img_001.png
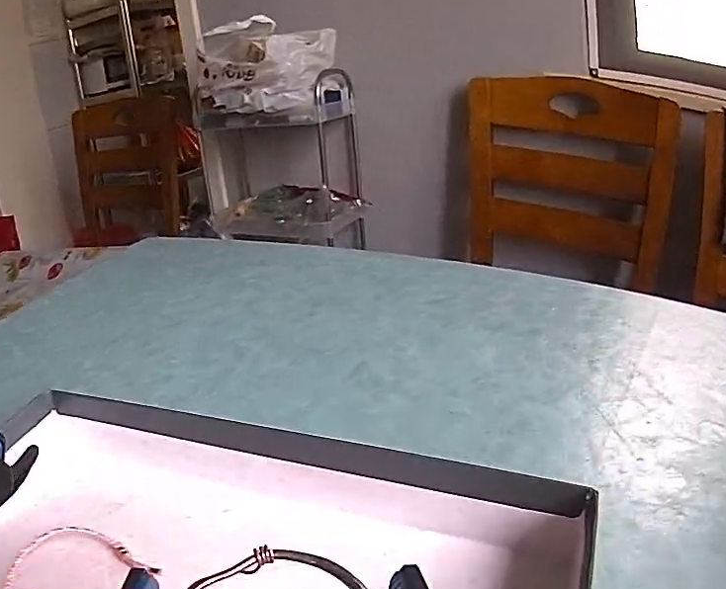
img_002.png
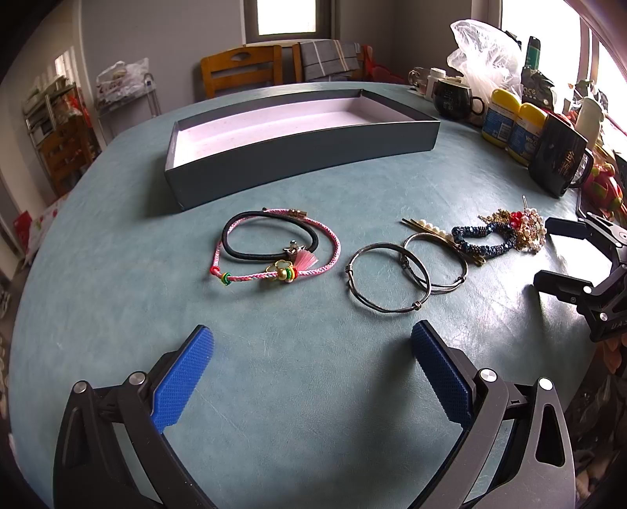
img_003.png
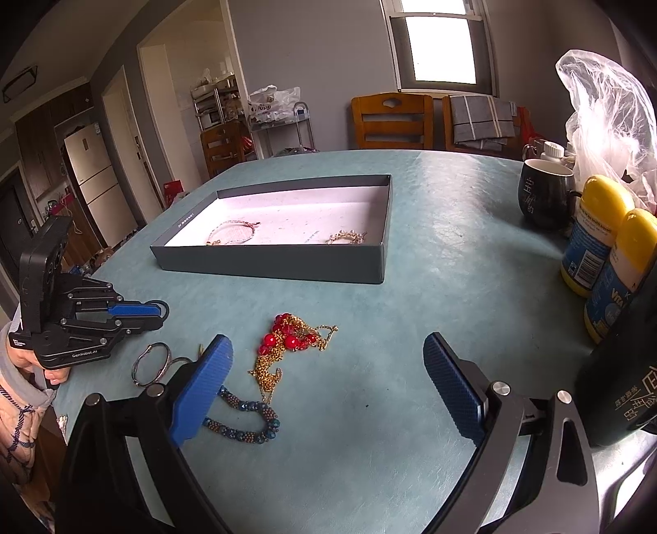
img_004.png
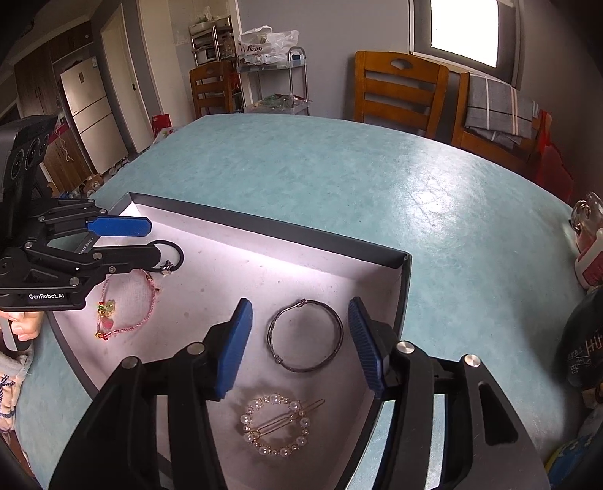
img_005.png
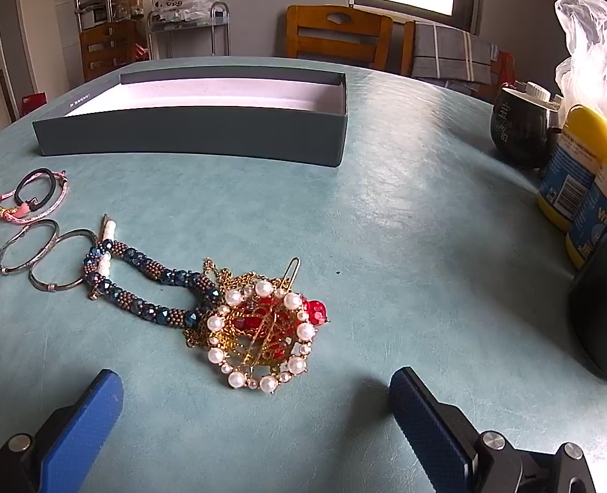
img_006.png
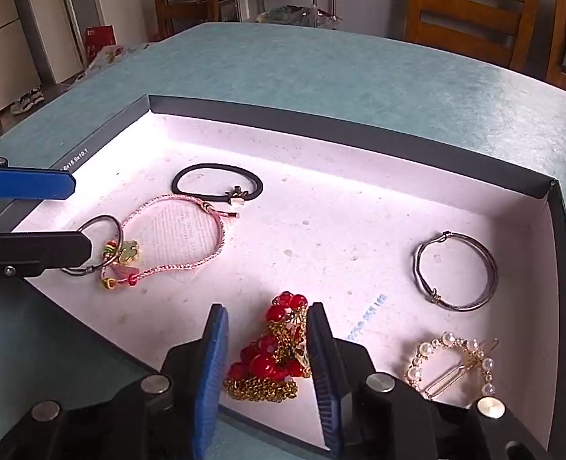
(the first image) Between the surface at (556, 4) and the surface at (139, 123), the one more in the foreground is the surface at (556, 4).
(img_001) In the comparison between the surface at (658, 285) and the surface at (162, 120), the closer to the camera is the surface at (658, 285).
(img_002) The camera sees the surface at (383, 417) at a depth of 0.09 m.
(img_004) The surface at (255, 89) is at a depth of 1.19 m.
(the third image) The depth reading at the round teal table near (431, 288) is 0.20 m.
